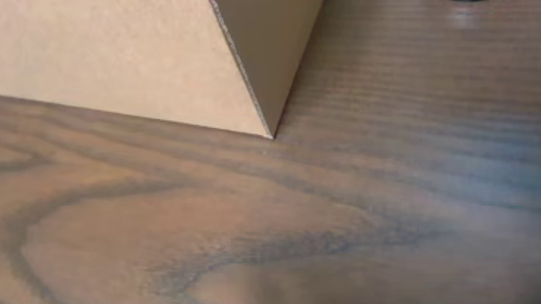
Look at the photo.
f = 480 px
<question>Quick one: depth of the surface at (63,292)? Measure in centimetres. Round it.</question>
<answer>I'd say 21 cm.</answer>
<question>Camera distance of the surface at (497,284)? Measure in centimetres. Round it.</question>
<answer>17 cm.</answer>
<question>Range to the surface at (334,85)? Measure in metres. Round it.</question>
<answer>Approximately 0.23 m.</answer>
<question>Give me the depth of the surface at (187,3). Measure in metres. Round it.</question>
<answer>Its depth is about 0.15 m.</answer>
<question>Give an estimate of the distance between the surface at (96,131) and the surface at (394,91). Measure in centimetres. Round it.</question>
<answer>15 cm</answer>
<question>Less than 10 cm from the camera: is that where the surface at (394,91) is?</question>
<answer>no</answer>
